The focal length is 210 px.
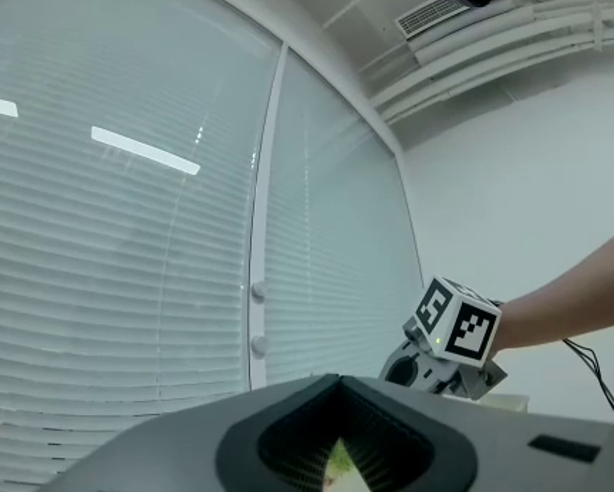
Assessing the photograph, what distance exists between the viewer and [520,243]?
79.9 centimetres

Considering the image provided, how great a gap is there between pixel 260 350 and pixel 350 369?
0.299m

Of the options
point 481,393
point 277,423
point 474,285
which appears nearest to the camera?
point 277,423

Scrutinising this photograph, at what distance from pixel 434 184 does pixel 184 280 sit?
4.862 ft

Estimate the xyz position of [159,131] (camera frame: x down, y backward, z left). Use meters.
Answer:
(-0.242, -0.394, 0.308)

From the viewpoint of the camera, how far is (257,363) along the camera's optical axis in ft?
1.219

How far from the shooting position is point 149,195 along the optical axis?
0.355 meters

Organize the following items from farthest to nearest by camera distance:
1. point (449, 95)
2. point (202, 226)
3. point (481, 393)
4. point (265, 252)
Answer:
point (449, 95), point (265, 252), point (202, 226), point (481, 393)

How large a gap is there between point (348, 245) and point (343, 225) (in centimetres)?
7.2

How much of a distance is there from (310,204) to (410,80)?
164.7 cm

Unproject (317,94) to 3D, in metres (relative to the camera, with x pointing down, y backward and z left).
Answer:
(-0.736, -0.952, -0.032)

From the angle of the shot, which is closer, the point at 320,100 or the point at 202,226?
the point at 202,226

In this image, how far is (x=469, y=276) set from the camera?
3.111 ft

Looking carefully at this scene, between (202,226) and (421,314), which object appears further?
(202,226)

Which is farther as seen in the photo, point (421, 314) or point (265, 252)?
point (265, 252)

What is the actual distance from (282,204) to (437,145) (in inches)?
55.87

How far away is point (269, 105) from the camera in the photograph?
65.6cm

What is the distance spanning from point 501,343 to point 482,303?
8.8 centimetres

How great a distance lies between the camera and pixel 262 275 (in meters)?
0.452

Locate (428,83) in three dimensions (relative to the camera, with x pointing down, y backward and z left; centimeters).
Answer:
(-139.1, -141.1, -93.8)

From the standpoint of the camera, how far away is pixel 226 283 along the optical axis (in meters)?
0.406

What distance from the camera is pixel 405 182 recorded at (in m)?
1.377

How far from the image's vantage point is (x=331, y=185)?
0.766 metres
